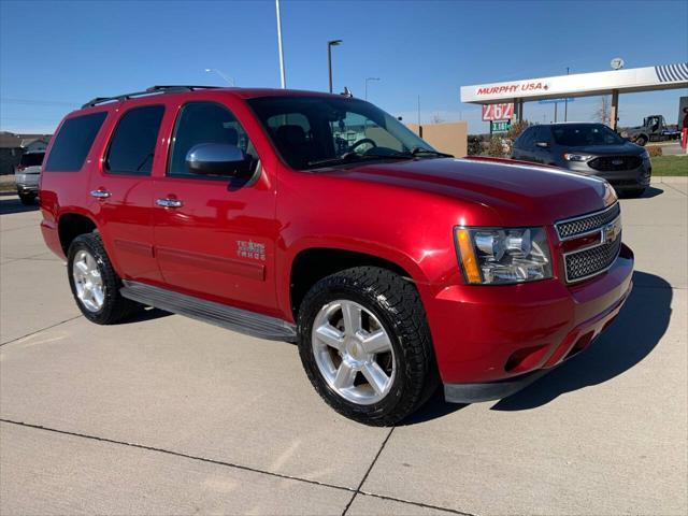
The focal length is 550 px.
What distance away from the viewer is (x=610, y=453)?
2725mm

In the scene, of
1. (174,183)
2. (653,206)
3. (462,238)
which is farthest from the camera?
(653,206)

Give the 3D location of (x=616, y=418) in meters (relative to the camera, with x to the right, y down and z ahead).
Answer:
(1.49, 0.88, 3.02)

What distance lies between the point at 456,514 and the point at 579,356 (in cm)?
190

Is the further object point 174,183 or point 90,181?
point 90,181

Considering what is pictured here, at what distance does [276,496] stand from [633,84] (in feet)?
122

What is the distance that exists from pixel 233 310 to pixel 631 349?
109 inches

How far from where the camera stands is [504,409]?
10.6 feet

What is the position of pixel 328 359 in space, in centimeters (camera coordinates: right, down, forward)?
(-9, 59, 321)

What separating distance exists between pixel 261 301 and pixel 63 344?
6.99 feet

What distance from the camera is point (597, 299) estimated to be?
2791 millimetres

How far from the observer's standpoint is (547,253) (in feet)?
8.57

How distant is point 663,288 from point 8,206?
19.9 m

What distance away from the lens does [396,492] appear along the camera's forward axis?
2.52 metres

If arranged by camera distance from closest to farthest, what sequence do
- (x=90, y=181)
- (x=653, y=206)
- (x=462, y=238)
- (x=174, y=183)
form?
(x=462, y=238) → (x=174, y=183) → (x=90, y=181) → (x=653, y=206)

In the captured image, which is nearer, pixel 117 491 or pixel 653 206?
pixel 117 491

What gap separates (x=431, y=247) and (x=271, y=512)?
1.38m

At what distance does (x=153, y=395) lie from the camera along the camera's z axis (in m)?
3.59

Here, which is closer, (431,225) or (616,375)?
(431,225)

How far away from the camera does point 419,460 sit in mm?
2750

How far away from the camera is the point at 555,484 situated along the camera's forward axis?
252cm

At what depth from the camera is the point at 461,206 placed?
2.55 m

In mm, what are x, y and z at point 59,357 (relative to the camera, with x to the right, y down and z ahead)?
(-2206, 771, 4293)
